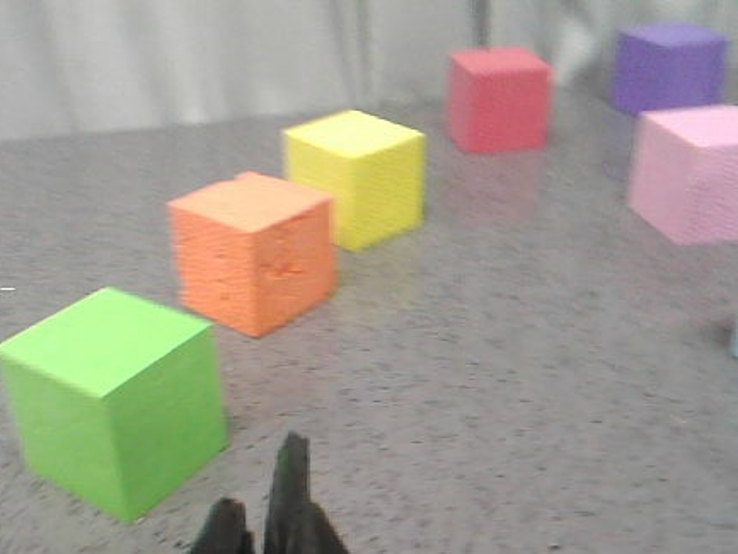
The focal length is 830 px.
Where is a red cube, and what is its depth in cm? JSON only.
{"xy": [500, 86], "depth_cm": 61.4}
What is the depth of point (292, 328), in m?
0.44
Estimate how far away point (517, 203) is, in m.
0.56
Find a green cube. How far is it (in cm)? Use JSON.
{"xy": [113, 387], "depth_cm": 29.3}
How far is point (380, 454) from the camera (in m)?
0.35
